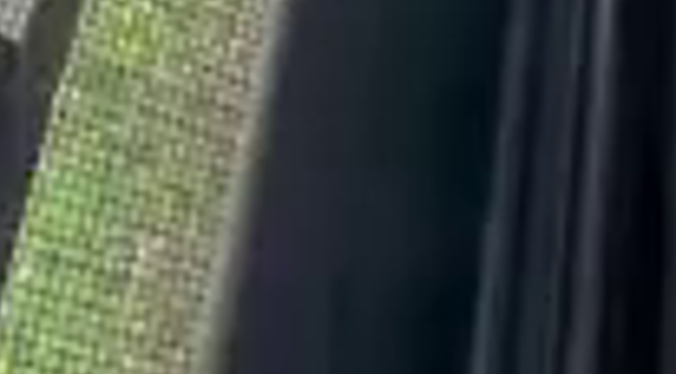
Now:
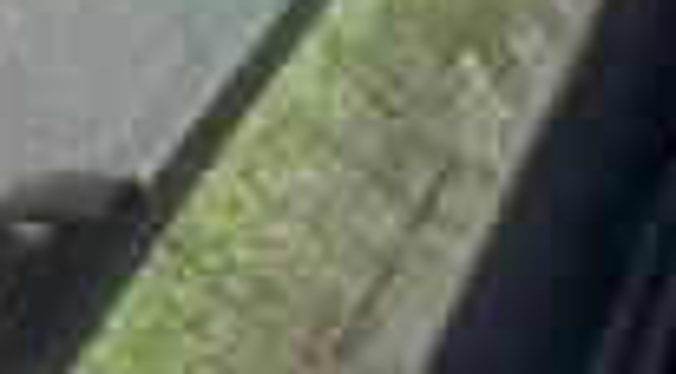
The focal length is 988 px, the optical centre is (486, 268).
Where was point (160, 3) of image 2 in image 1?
out of view
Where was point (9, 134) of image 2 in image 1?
out of view
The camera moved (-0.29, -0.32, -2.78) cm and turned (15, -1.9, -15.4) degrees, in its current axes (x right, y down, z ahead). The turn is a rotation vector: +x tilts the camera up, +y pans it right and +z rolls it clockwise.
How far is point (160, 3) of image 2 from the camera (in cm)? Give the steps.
In image 1: out of view, so can't triangulate
Depth: about 49.7 cm
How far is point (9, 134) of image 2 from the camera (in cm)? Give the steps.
In image 1: out of view, so can't triangulate
Depth: about 42.4 cm
